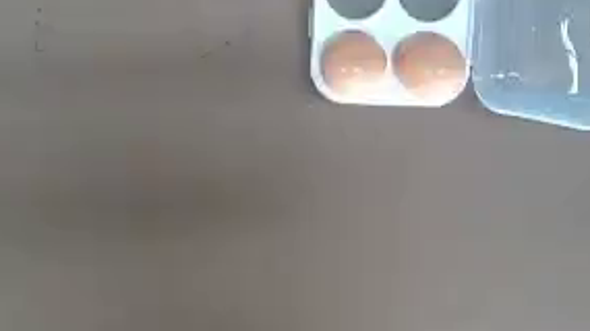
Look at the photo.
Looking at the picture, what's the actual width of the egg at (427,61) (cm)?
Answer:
approx. 5.0 cm
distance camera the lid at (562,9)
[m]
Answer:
approx. 0.496 m
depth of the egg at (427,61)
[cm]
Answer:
approx. 51.1 cm
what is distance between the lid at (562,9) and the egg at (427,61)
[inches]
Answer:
approx. 3.5 in
